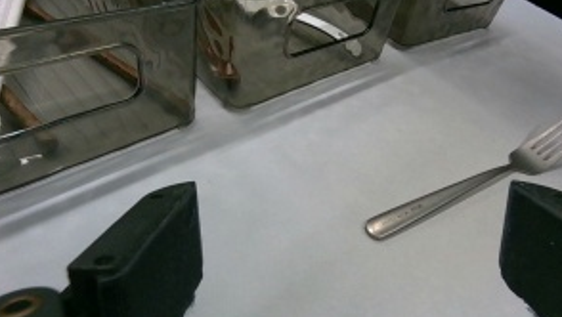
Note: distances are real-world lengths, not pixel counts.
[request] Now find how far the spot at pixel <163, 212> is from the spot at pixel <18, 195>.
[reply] From the spot at pixel <18, 195> to the spot at pixel <163, 212> it is 14.9 centimeters.
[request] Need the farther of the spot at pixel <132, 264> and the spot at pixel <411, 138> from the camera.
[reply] As for the spot at pixel <132, 264> and the spot at pixel <411, 138>, the farther away is the spot at pixel <411, 138>.
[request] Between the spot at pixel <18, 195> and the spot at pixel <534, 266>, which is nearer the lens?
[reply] Between the spot at pixel <534, 266> and the spot at pixel <18, 195>, the one more in the foreground is the spot at pixel <534, 266>.
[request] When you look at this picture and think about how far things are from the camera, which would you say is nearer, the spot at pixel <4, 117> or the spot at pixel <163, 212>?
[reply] Between the spot at pixel <4, 117> and the spot at pixel <163, 212>, the one more in the foreground is the spot at pixel <163, 212>.
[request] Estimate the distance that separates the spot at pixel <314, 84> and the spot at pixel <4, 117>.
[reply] The real-world distance between the spot at pixel <314, 84> and the spot at pixel <4, 117> is approximately 18.2 centimeters.
